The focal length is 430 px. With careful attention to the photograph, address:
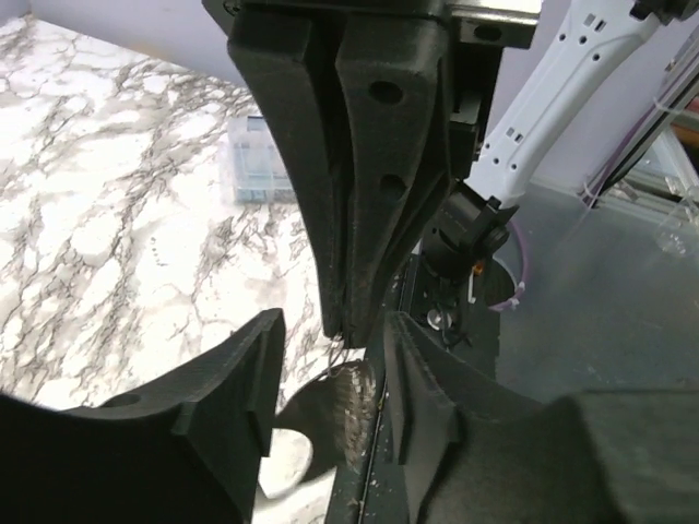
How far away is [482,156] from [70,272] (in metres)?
0.45

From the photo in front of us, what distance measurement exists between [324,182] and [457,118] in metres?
0.05

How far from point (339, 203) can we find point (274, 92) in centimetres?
4.1

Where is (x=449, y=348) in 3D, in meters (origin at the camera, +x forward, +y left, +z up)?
(0.497, -0.112, -0.095)

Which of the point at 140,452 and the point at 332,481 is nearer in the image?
the point at 140,452

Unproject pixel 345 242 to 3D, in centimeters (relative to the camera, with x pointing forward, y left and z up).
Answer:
(15.0, 0.3, 0.9)

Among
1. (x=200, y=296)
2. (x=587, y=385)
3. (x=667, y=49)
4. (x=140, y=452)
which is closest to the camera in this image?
(x=140, y=452)

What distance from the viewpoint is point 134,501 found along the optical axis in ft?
0.18

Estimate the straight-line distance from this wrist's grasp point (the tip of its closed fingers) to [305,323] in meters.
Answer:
0.34

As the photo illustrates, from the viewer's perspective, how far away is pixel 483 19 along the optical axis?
94 mm

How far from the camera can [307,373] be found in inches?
17.43

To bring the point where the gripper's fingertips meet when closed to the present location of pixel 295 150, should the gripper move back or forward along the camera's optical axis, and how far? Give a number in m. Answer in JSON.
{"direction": "back", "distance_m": 0.022}

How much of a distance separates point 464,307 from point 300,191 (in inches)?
17.07

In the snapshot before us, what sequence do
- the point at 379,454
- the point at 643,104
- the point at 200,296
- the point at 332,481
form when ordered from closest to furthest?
the point at 332,481 → the point at 379,454 → the point at 200,296 → the point at 643,104

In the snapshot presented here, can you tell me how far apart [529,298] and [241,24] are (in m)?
0.55

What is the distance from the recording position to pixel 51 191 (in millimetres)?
513

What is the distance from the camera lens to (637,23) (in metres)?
0.33

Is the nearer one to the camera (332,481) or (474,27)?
(474,27)

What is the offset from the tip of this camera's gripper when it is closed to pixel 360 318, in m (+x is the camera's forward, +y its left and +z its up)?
(0.015, -0.010, -0.001)

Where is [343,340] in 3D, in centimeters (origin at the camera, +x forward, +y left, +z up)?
(17.6, 0.4, -3.0)

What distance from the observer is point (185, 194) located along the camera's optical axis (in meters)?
0.56

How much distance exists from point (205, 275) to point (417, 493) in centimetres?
44.0

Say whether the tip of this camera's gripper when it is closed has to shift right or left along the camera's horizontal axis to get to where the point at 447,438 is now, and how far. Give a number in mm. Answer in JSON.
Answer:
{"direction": "right", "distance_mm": 20}

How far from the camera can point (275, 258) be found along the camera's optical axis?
1.726 ft

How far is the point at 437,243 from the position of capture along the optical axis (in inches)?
20.60

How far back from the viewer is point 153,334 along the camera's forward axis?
1.414ft
